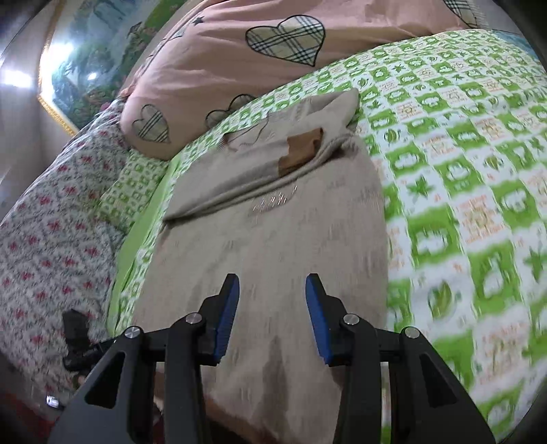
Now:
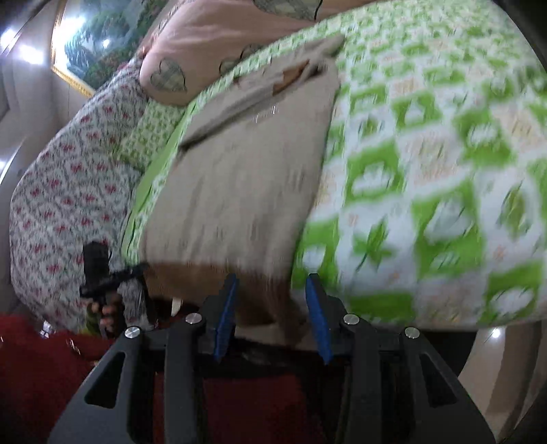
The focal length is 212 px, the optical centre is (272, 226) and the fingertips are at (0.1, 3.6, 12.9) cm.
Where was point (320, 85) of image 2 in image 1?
[348, 173]
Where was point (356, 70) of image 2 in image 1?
[396, 159]
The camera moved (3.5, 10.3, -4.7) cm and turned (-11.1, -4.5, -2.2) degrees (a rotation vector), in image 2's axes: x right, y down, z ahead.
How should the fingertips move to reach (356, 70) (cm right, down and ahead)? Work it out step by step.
In image 1: (396, 159)
Lens distortion: large, but it has little effect on this depth
Corrected for the turn = (396, 159) rotated by (11.1, 4.5, 2.2) degrees = (436, 111)
Disparity in x = 436 - 356 = 80 px
Pixels from centre = 436 - 272 = 164 px
Depth = (focal length * move right - pixels from centre * move ahead) / disparity = (212 * 3.5 - 164 * (-4.7)) / 80 = (742 - (-770.8)) / 80 = 1512.8 / 80 = 18.9 cm
Right of the camera ≈ 10.1 cm
Down from the camera ≈ -18.8 cm
From the fingertips = (right, down, depth) - fingertips = (10.1, -18.8, 18.9) - (0.1, 3.6, 12.9) = (10.0, -22.4, 6.0) cm
Is that point where the fingertips would close? no
